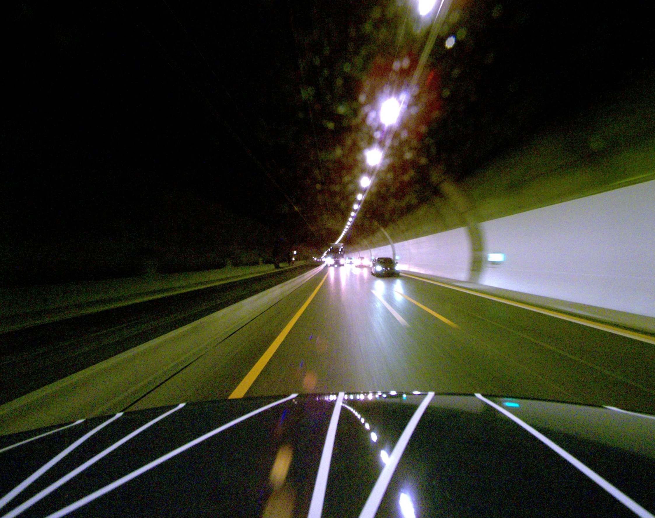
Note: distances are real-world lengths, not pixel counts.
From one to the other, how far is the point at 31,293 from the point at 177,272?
749 cm

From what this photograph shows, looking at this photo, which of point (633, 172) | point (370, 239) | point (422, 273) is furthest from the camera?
point (370, 239)

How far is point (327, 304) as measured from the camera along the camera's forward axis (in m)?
9.41

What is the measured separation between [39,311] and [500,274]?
16.8m

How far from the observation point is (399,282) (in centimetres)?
1608

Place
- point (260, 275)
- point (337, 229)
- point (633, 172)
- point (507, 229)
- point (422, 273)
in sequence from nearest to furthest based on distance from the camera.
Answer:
1. point (633, 172)
2. point (507, 229)
3. point (422, 273)
4. point (260, 275)
5. point (337, 229)

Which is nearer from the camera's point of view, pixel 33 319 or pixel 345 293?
pixel 33 319

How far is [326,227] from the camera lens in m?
57.9

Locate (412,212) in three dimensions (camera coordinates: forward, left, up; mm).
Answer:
(19896, -6559, 3566)

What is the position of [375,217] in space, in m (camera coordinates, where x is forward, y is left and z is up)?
(30.53, -5.72, 4.87)

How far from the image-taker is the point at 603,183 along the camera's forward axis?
6232 millimetres

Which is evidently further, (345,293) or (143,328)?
(345,293)

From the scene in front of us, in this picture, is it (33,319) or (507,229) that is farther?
(507,229)

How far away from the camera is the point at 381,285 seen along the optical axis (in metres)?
14.8

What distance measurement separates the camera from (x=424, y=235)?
20.7 meters

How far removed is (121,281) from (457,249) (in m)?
17.3

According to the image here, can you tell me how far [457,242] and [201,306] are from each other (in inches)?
544

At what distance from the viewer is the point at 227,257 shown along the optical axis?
23.6 m

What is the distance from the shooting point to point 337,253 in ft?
153

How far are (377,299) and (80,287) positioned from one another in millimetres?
11103

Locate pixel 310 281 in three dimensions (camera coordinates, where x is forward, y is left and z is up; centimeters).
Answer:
(1893, 112, -156)

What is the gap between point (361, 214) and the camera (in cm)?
3409

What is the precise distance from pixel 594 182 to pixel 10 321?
16.4 metres
